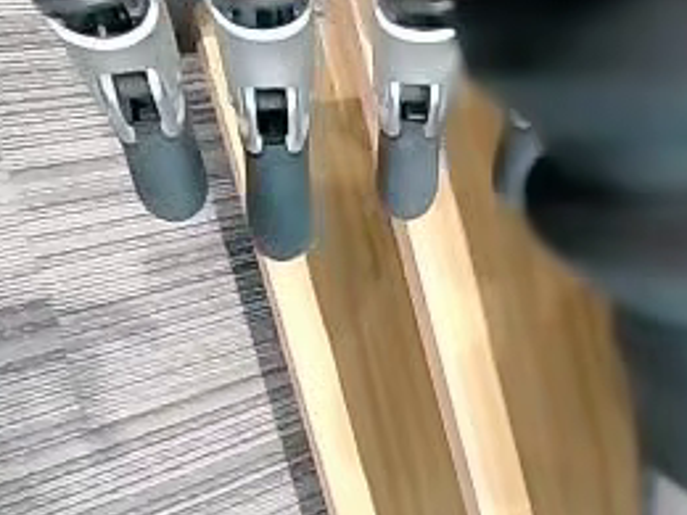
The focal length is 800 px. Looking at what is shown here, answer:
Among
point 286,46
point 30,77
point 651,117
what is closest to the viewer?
point 651,117

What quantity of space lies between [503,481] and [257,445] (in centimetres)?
26.5

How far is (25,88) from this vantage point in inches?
21.54

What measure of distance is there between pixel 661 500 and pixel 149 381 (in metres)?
0.53

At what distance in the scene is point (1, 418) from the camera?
513 mm

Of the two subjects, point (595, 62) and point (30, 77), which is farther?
point (30, 77)

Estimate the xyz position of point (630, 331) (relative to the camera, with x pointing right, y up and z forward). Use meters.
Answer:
(0.020, -0.005, 0.056)

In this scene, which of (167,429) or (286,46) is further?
(167,429)

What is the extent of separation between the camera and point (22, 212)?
0.54 m

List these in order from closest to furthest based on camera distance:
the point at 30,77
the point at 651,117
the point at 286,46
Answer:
the point at 651,117, the point at 286,46, the point at 30,77

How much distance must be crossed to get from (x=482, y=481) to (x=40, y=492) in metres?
0.31

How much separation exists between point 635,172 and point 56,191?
1.769 feet

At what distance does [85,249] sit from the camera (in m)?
0.55

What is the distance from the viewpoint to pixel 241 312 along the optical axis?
0.60 m

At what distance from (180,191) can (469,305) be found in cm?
23.1

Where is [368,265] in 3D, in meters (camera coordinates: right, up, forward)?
(0.018, -0.006, 0.544)

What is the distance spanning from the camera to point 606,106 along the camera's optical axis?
0.05 m

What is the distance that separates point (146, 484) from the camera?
0.55 m

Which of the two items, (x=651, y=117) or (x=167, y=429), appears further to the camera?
(x=167, y=429)

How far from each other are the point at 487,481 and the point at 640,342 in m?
0.33

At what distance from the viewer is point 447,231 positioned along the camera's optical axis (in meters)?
0.36

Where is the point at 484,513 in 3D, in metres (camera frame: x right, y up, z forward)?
(0.068, -0.122, 0.370)

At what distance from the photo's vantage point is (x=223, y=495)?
0.58 meters
